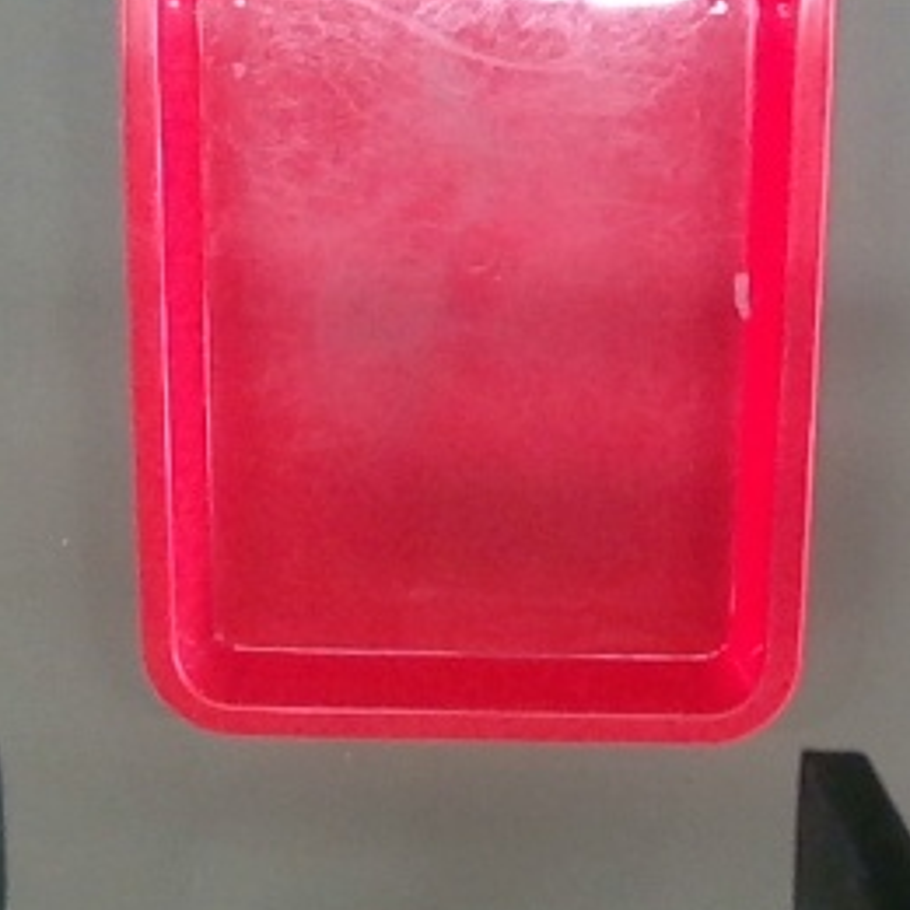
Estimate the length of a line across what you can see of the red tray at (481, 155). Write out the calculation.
True span ≈ 26.3 cm
Edges: (136, 309), (818, 321)
Span in the image = √((818 - 136)² + (321 - 309)²) = 682 px
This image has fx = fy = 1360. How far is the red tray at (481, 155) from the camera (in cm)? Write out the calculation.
Distance from the camera = focal length × true span / span in the image = 1360 × 26.3 / 682 = 52.4 cm
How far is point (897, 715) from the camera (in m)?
0.57
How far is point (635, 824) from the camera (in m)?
0.58
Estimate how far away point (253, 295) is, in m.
0.55
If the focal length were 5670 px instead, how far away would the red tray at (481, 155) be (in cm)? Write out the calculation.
Distance from the camera = focal length × true span / span in the image = 5670 × 26.3 / 682 = 218.7 cm
